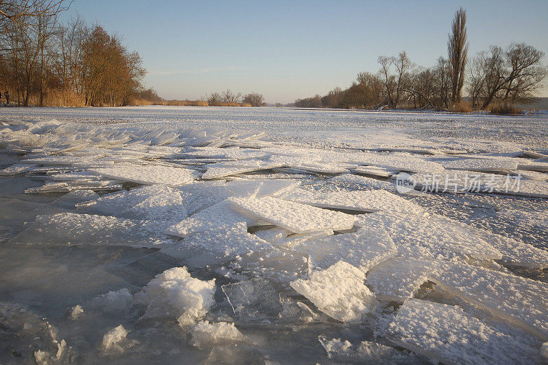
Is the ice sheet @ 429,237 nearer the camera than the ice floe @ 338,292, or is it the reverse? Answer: Going with the ice floe.
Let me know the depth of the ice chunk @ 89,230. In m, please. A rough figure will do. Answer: That's 2.03 metres.
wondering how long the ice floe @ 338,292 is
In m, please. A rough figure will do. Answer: Probably 0.35 metres.
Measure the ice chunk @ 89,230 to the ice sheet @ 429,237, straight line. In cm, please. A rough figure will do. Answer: Just about 189 centimetres.
